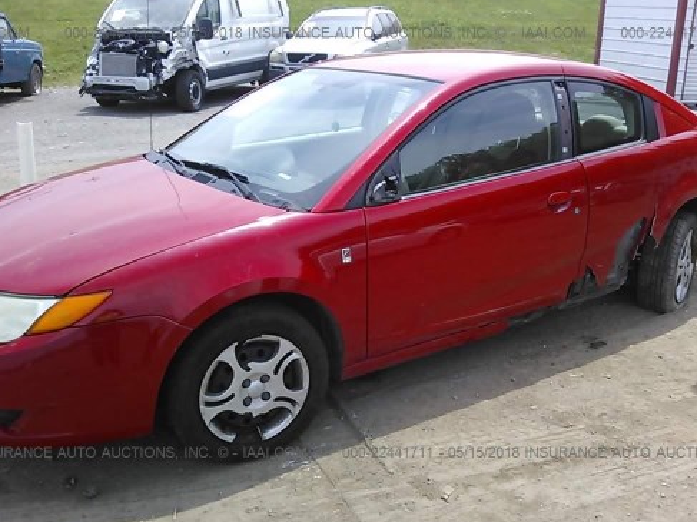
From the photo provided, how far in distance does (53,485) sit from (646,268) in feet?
12.2

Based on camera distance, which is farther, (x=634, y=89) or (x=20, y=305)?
(x=634, y=89)

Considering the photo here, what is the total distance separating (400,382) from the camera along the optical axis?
159 inches

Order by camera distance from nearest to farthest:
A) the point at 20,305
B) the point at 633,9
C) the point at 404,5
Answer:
the point at 20,305, the point at 633,9, the point at 404,5

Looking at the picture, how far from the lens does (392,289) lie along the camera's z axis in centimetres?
353

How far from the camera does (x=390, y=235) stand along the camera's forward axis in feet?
11.4

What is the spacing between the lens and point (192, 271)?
2.98 metres

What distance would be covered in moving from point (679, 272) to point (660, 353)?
30.2 inches

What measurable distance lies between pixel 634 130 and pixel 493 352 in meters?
1.57

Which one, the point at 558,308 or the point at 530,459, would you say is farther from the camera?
the point at 558,308

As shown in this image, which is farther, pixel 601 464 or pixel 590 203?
pixel 590 203

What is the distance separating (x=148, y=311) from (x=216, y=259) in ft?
1.13

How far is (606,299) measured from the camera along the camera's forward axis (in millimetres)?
5283

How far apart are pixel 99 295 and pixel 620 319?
11.2ft

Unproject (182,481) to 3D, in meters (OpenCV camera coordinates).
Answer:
(-0.69, 0.91, 3.16)

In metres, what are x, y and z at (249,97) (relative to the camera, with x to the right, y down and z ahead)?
(-0.58, -0.96, 4.55)

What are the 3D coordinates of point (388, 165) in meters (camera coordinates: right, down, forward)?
(0.18, -0.44, 3.53)

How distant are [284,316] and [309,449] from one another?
65 centimetres

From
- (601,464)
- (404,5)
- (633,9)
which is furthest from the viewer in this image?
(404,5)

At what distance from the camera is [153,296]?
9.50 feet

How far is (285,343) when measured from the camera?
3248 millimetres

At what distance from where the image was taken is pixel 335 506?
3.03 m

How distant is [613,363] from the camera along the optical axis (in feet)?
14.3
